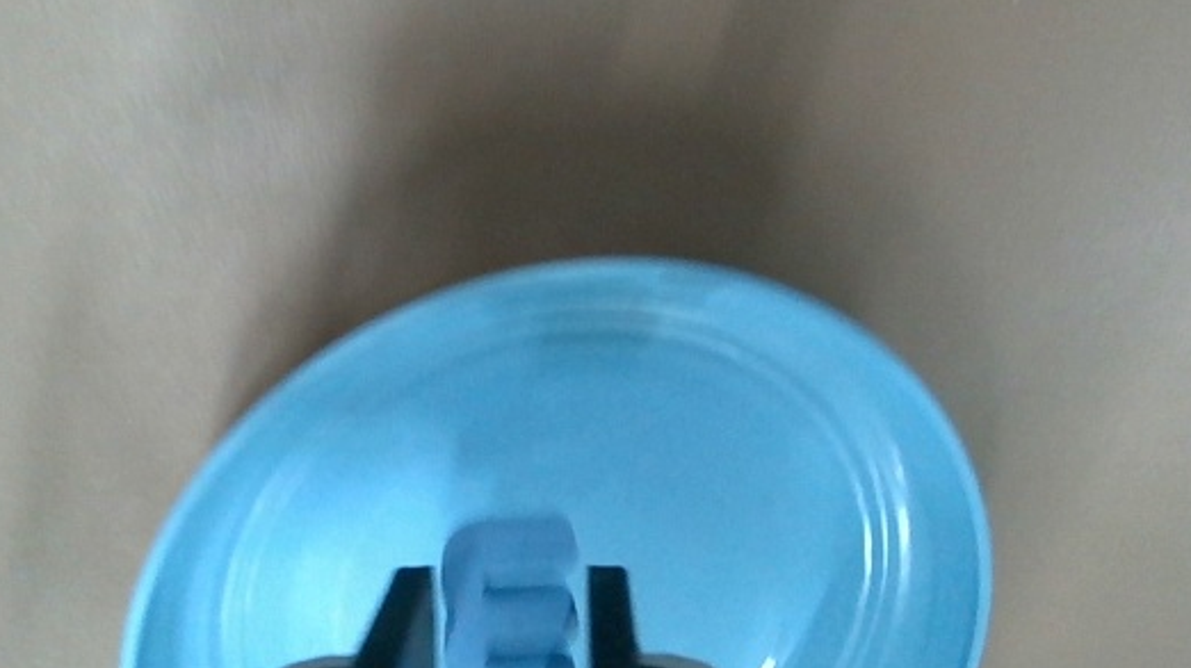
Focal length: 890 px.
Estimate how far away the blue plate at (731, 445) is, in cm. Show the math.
Real size ≈ 17.1 cm
Edges: (197, 477), (983, 517)
Size in pixels = √((983 - 197)² + (517 - 477)²) = 787 px
Distance from the camera = focal length · real size / size in pixels = 890 · 17.1 / 787 = 19.3 cm
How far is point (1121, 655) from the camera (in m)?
0.259
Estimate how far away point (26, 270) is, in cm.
17.7
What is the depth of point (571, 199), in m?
0.192
